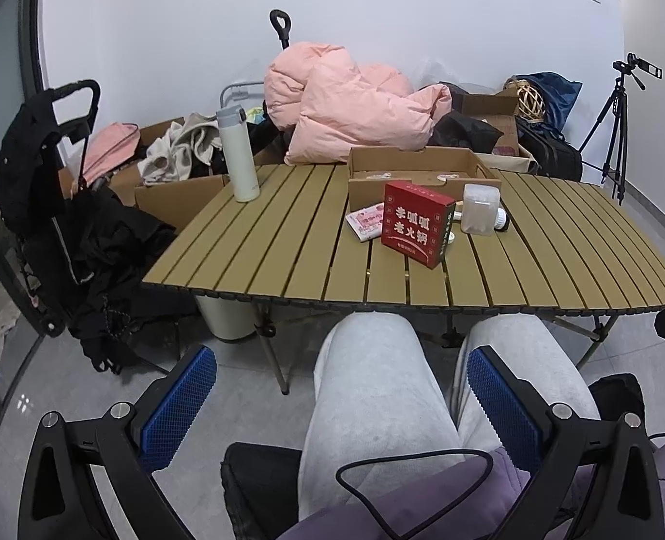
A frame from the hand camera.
A straight line from the box located at 417,223 to the worktop located at 294,237 would be 22.2 cm long.
Along the optical axis, the quilted jacket located at 342,103 is offset behind the box located at 417,223 by 27.6 cm.
distance from point 386,358 to point 498,424 is roughly 24.7 cm
